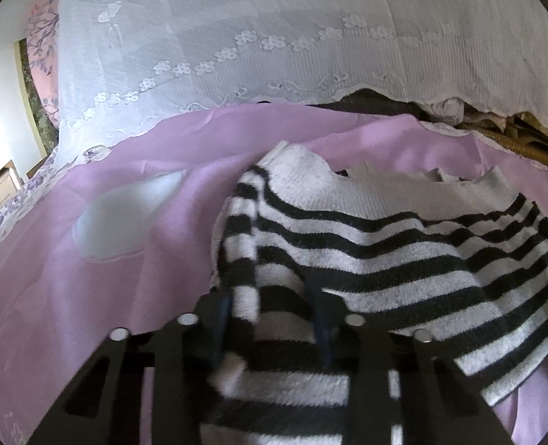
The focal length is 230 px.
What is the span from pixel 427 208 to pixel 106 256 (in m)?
0.30

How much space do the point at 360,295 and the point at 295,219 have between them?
73mm

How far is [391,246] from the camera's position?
5.85 inches

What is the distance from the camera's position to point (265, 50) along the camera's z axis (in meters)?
0.38

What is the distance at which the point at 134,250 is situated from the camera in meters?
0.17

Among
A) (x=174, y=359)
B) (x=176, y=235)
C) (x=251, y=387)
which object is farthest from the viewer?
(x=176, y=235)

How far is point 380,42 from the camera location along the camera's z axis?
1.066ft

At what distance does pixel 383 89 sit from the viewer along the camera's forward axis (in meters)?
0.39

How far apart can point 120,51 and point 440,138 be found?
0.72 meters

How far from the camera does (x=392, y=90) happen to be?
384 millimetres

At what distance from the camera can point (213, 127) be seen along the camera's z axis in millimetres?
351

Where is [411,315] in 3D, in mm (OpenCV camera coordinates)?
(80, 54, 111)

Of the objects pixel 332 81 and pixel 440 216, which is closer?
pixel 440 216

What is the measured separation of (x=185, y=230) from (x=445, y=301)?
195 mm

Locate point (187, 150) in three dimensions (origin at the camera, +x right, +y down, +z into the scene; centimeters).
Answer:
(-12.5, -10.3, 31.0)

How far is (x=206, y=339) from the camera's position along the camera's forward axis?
0.07 m

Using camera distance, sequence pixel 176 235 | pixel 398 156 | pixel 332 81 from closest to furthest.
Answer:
pixel 176 235, pixel 398 156, pixel 332 81

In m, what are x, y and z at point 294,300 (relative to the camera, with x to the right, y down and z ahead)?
(0.011, 0.040, 0.116)

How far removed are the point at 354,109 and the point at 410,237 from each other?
0.38 m

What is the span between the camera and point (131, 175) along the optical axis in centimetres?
28.1

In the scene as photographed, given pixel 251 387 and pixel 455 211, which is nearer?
pixel 251 387

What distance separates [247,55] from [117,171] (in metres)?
0.34

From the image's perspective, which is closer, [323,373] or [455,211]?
[323,373]
